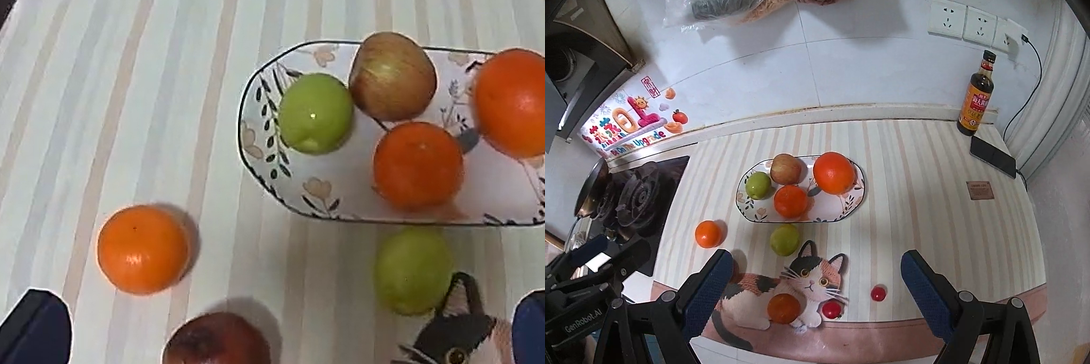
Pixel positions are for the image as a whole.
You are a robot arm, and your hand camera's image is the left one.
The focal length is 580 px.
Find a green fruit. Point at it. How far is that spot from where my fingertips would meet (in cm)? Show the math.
Where the fingertips would meet: at (287, 280), depth ≈ 13.1 cm
Green fruit: at (313, 115), depth ≈ 40.8 cm
Ahead = object depth − fingertip depth = 40.8 − 13.1 = 27.7 cm
Right of the fingertips ≈ 1.7 cm
Down from the fingertips ≈ -4.4 cm
Distance = √(ahead² + right² + down²) = √(27.7² + 1.7² + (-4.4)²) = 28.1 cm
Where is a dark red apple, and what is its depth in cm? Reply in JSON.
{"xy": [216, 361], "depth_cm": 31.3}
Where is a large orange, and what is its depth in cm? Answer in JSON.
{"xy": [522, 101], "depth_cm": 39.6}
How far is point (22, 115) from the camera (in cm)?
47.2
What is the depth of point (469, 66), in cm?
47.6
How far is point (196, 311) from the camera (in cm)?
38.9
